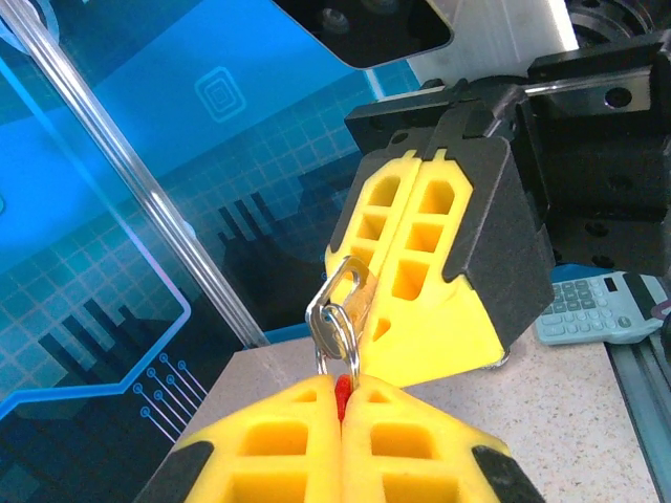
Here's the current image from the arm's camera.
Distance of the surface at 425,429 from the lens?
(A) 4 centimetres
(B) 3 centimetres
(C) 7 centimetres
(C)
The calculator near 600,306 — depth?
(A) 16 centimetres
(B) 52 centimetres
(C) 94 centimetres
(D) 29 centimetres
(B)
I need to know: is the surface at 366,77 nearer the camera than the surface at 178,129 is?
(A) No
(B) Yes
(B)
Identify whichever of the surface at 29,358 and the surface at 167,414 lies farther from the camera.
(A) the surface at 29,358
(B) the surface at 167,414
(B)
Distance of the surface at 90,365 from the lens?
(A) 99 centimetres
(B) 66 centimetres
(B)
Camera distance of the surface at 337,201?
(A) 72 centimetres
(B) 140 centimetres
(A)
